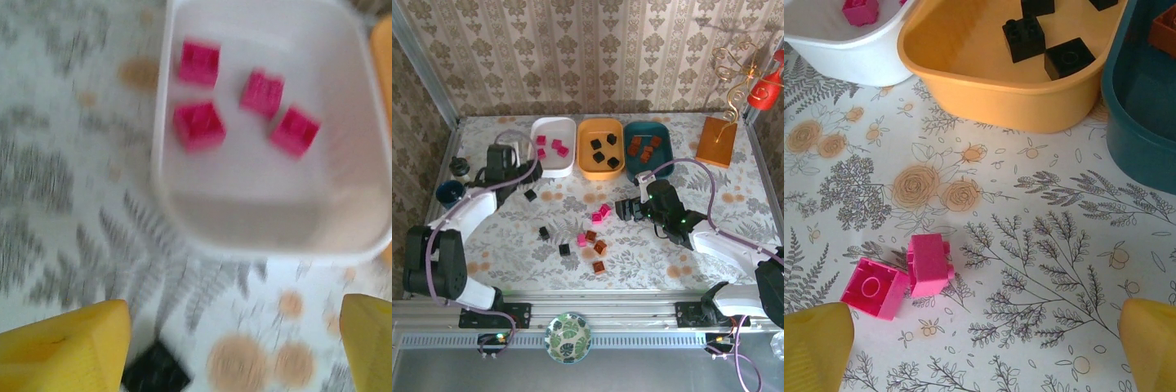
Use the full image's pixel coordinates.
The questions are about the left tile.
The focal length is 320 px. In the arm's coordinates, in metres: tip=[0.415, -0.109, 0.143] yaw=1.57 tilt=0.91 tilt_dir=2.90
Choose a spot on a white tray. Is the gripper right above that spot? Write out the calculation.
White tray: pixel (274, 237)
Spot straight below the gripper: (178, 328)
Offset right in the picture ≈ 0.070 m
Offset up in the picture ≈ 0.065 m
Picture right, in the arm's axes = (cos(yaw), sin(yaw)) = (cos(1.57), sin(1.57)) = (0.001, 1.000)
Picture up, in the arm's axes = (-sin(yaw), cos(yaw)) = (-1.000, 0.001)
Move = offset right × picture right + offset up × picture up = 0.070 × (0.001, 1.000) + 0.065 × (-1.000, 0.001) = (-0.065, 0.070) m
Goal = tip + move = (0.415, -0.109) + (-0.065, 0.070) = (0.350, -0.039) m
Distance to move = √((-0.065)² + 0.070²) = 0.096 m
Lined up (within 0.02 m)? 0.096 ≥ 0.02, so no
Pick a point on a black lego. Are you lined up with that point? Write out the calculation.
Black lego: pixel (153, 372)
Spot straight below the gripper: (178, 328)
Offset right in the picture ≈ -0.015 m
Offset up in the picture ≈ -0.024 m
Picture right, in the arm's axes = (cos(yaw), sin(yaw)) = (cos(1.57), sin(1.57)) = (0.001, 1.000)
Picture up, in the arm's axes = (-sin(yaw), cos(yaw)) = (-1.000, 0.001)
Move = offset right × picture right + offset up × picture up = -0.015 × (0.001, 1.000) + (-0.024) × (-1.000, 0.001) = (0.024, -0.015) m
Goal = tip + move = (0.415, -0.109) + (0.024, -0.015) = (0.439, -0.124) m
Distance to move = √(0.024² + (-0.015)²) = 0.028 m
Lined up (within 0.02 m)? 0.028 ≥ 0.02, so no
